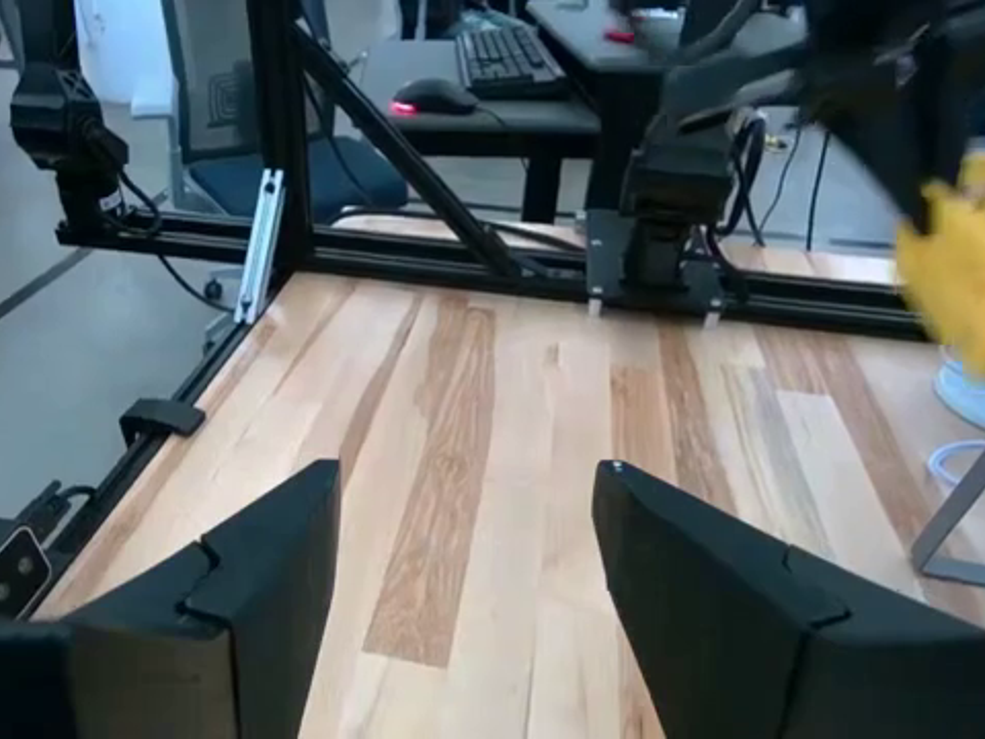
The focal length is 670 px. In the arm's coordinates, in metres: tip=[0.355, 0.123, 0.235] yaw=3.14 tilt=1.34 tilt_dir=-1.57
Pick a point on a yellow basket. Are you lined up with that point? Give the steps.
Yellow basket: at (981, 269)
Where the gripper would land if lowered vertically: below the image
Error right in the image ≈ 0.206 m
Error up in the image ≈ 0.147 m
Image right, in the arm's axes = (cos(yaw), sin(yaw)) = (cos(3.14), sin(3.14)) = (-1.000, 0.002)
Image up, in the arm's axes = (-sin(yaw), cos(yaw)) = (-0.002, -1.000)
Move = error right × image right + error up × image up = 0.206 × (-1.000, 0.002) + 0.147 × (-0.002, -1.000) = (-0.206, -0.147) m
Goal = tip + move = (0.355, 0.123) + (-0.206, -0.147) = (0.149, -0.024) m
Length of the move = √((-0.206)² + (-0.147)²) = 0.253 m
Lined up (within 0.02 m)? 0.253 ≥ 0.02, so no
